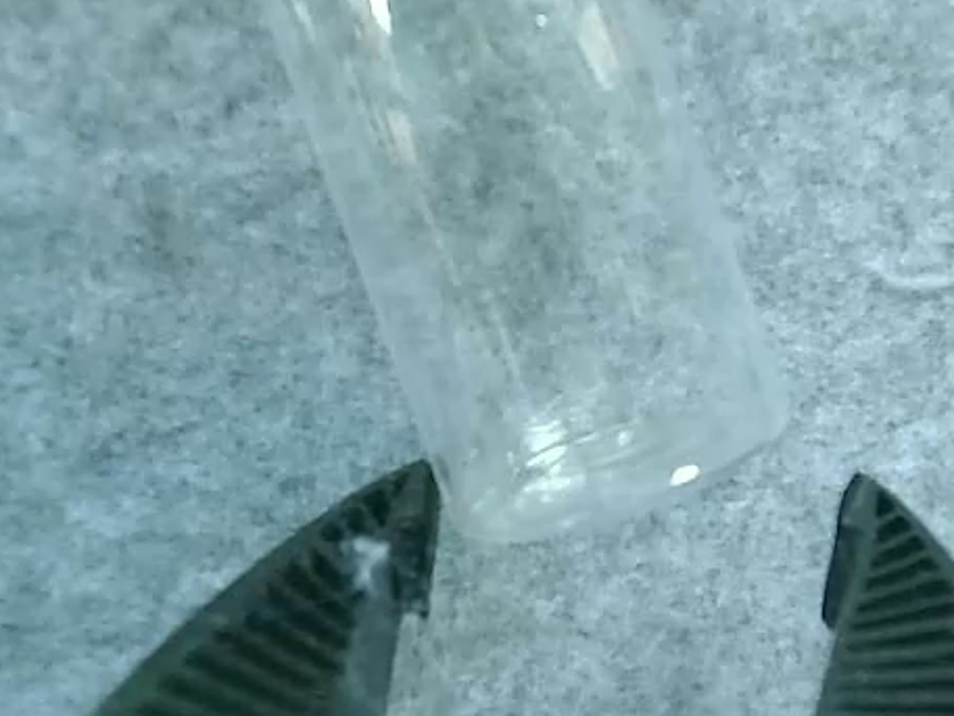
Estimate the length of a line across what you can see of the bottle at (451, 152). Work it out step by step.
Physical span ≈ 5.1 cm
Opposite edges: (332, 194), (669, 77)
Span in pixels = √((669 - 332)² + (194 - 77)²) = 357 px
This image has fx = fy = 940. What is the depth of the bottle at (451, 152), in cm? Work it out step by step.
Depth = focal length × physical span / span in pixels = 940 × 5.1 / 357 = 13.4 cm
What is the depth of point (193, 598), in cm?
12.1
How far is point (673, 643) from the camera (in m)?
0.135
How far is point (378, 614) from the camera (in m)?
0.102
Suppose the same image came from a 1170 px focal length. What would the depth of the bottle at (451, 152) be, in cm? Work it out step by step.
Depth = focal length × physical span / span in pixels = 1170 × 5.1 / 357 = 16.7 cm
